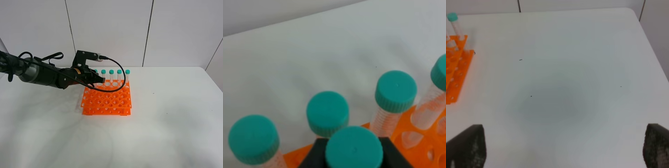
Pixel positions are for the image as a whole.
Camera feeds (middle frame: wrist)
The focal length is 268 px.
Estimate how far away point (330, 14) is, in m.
0.358
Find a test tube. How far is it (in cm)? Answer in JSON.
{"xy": [354, 157], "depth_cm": 9.0}
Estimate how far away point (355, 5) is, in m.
0.366
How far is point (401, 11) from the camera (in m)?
0.354
